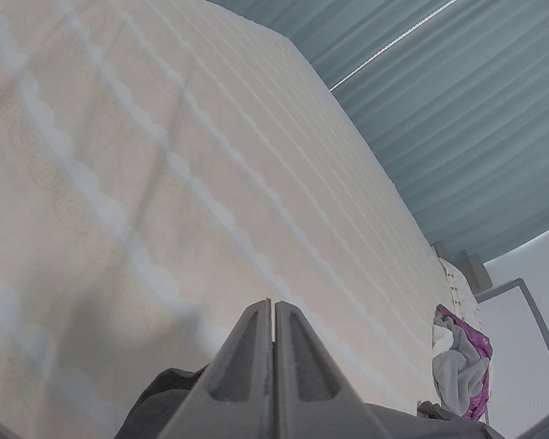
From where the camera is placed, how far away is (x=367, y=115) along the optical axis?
130.0 cm

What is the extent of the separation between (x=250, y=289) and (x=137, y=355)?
0.10 metres

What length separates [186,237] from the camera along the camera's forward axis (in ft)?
0.55

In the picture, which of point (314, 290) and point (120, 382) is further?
point (314, 290)

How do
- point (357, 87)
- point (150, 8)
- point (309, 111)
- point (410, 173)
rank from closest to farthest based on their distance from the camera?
point (150, 8) < point (309, 111) < point (357, 87) < point (410, 173)

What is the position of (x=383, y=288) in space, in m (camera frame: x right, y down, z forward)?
(0.194, 0.127, 0.414)

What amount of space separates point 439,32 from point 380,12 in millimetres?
354

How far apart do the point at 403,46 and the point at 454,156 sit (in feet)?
2.39

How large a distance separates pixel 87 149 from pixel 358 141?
38.94 inches

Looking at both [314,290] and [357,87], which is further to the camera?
[357,87]

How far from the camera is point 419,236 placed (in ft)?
3.49

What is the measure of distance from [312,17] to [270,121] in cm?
125.9

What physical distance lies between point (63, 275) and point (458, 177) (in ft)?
5.79

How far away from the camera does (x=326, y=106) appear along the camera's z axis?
0.77 metres

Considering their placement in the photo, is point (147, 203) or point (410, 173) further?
point (410, 173)

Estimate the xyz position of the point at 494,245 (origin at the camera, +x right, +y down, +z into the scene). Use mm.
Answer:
(1629, 253, 1439)

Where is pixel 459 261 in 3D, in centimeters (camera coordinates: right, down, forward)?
(142.3, 36.8, 161.7)

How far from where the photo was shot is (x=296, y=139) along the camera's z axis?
0.41m

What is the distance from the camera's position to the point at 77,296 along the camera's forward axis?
0.332 feet

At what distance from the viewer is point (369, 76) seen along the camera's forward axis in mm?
1178

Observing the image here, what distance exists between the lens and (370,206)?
1.908 ft

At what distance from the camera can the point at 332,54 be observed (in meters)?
1.18

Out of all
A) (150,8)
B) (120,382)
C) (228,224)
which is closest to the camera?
(120,382)
